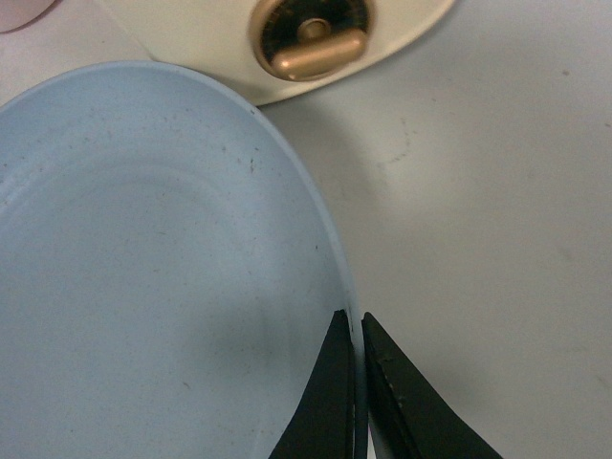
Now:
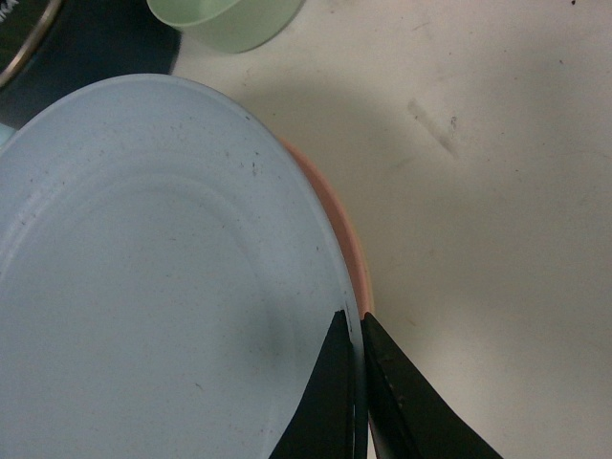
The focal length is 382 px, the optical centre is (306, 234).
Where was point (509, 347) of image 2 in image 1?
out of view
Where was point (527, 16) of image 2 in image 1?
[29, 88]
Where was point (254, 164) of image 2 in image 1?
moved
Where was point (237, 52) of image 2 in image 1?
out of view
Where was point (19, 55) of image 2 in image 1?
out of view
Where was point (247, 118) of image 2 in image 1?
moved
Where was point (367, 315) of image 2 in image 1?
on the gripper
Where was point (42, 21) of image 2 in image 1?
out of view
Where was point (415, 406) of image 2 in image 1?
on the gripper
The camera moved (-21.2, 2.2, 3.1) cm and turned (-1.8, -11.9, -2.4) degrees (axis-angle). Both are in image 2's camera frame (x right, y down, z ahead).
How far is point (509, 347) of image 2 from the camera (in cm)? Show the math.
Match in image 1: out of view, so can't triangulate
Estimated depth ≈ 16.8 cm
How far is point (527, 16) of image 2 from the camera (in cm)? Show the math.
Match in image 1: (29, 88)
Lens distortion: small
Without the rotation = (29, 88) rotated by (1.8, 11.9, 2.4) degrees = (139, 83)
Disparity in x = 139 - 527 = -388 px
Pixels from centre = 139 - 306 = -167 px
Depth = (focal length × move right - pixels from centre × move ahead) / disparity = (382 × (-21.2) - (-167) × 3.1) / (-388) = (-8098.4 - (-517.7)) / (-388) = -7580.7 / (-388) = 19.5 cm
